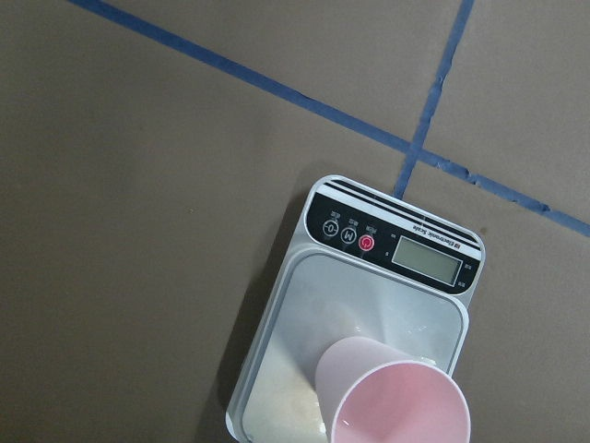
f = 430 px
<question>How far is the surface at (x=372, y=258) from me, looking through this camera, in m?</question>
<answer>roughly 0.320 m</answer>
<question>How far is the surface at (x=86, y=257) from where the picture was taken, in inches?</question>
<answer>roughly 12.1 in</answer>
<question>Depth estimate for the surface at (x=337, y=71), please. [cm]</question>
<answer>roughly 33.2 cm</answer>
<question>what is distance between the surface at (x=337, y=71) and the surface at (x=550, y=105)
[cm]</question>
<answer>roughly 18.7 cm</answer>
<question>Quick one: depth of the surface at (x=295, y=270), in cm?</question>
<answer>roughly 29.8 cm</answer>
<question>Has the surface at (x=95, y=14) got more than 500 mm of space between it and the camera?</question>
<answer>nope</answer>
